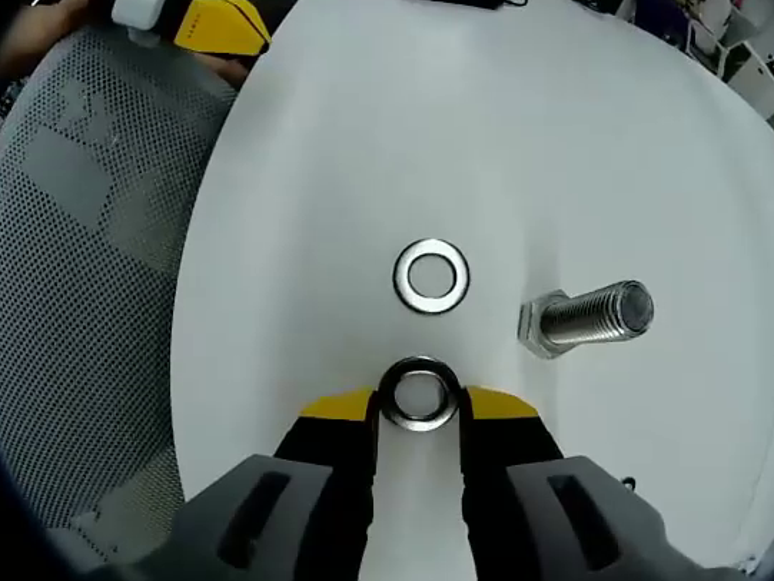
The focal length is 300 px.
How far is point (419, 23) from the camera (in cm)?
20.3
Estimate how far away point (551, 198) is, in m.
0.154
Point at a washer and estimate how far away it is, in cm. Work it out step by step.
Location: (425, 248)
Opposite edges: (431, 239), (431, 314)
Size in the image = 314 - 239 = 75 px
Actual size ≈ 3.5 cm
Depth = focal length · actual size / size in the image = 300 · 3.5 / 75 = 14.0 cm
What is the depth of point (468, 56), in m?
0.188
